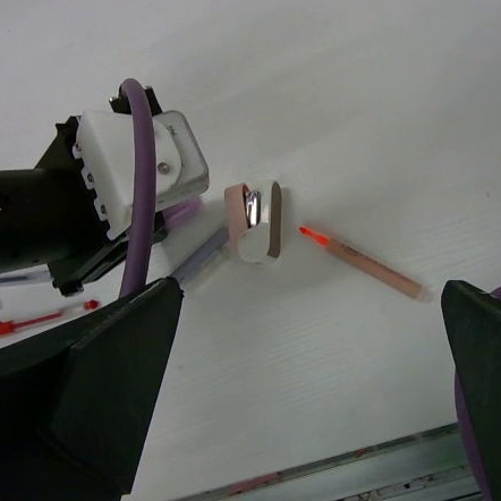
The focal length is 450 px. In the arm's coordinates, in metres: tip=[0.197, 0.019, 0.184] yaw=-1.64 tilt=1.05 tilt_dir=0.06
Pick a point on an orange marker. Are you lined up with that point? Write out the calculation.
Orange marker: at (367, 266)
Where the gripper would land if it went straight down: (367, 301)
Error right in the picture ~ 0.002 m
Error up in the picture ~ 0.024 m
Picture right, in the arm's axes = (cos(yaw), sin(yaw)) = (cos(-1.64), sin(-1.64)) = (-0.069, -0.998)
Picture up, in the arm's axes = (-sin(yaw), cos(yaw)) = (0.998, -0.069)
Move = error right * picture right + error up * picture up = 0.002 * (-0.069, -0.998) + 0.024 * (0.998, -0.069) = (0.024, -0.004) m
New position = tip + move = (0.197, 0.019) + (0.024, -0.004) = (0.221, 0.015) m
Length of the move = sqrt(0.024**2 + (-0.004)**2) = 0.024 m
Lined up (within 0.02 m)? 0.024 >= 0.02, so no
